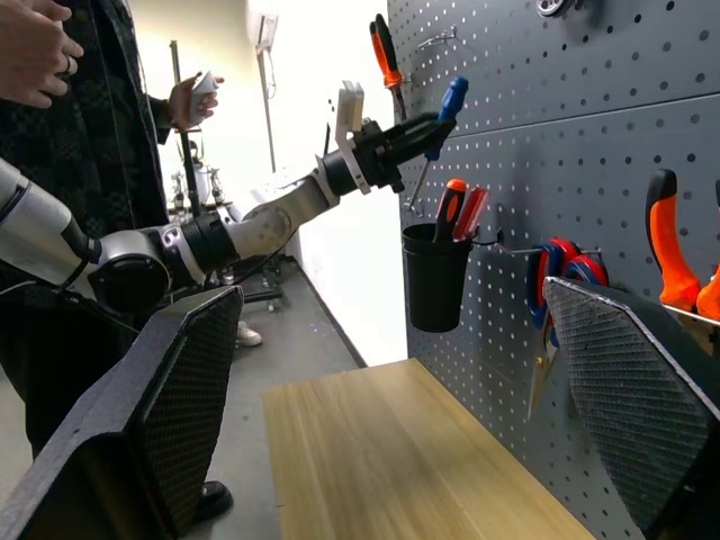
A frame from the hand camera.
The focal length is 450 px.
how wide would u say the black cup is
(in centimeters) I'd say 6.5 cm.
Tell me how far into the scene the blue-handled screwdriver sits, measured from the camera. (in centimeters) That's 42.9 cm.
